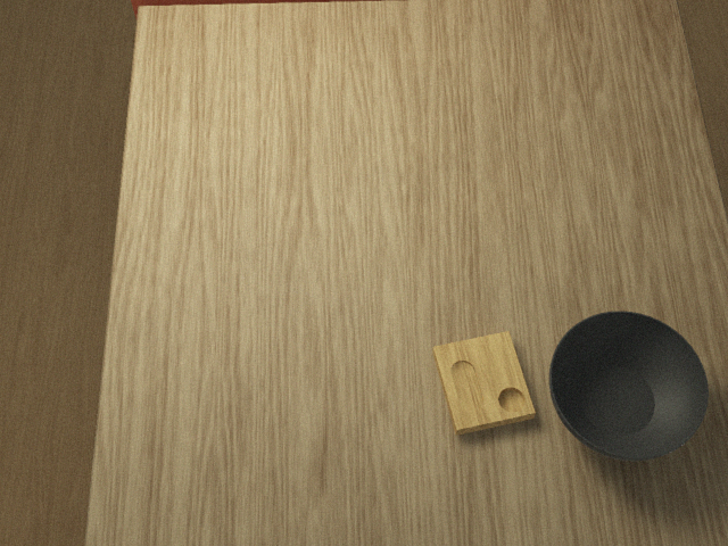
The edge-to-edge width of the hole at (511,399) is 2.5 centimetres.
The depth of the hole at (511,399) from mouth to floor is 0.8 centimetres.
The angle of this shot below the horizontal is 62°.
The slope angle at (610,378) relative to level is 0°.
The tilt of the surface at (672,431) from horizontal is 44°.
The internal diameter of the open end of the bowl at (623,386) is 14.3 centimetres.
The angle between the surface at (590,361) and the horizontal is 32°.
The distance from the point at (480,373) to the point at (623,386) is 14.0 centimetres.
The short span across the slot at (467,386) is 2.3 centimetres.
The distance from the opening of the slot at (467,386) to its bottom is 0.4 centimetres.
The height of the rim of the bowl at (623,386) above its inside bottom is 4.7 centimetres.
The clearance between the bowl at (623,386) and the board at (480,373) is 2.2 centimetres.
